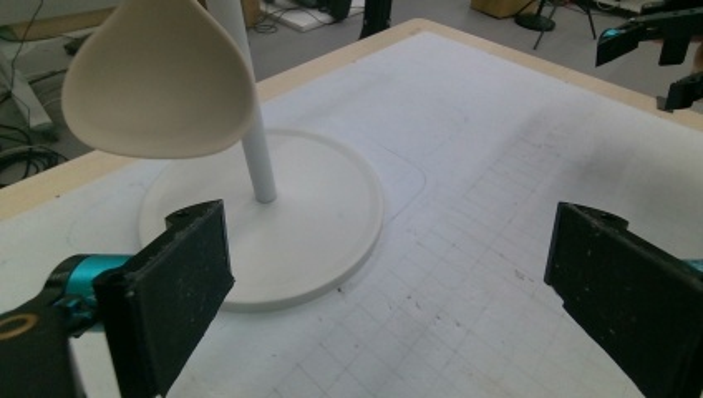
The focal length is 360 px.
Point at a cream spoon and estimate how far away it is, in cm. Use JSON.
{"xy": [161, 82], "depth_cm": 17.2}
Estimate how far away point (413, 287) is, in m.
0.277
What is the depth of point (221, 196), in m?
0.314
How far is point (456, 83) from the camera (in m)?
0.513
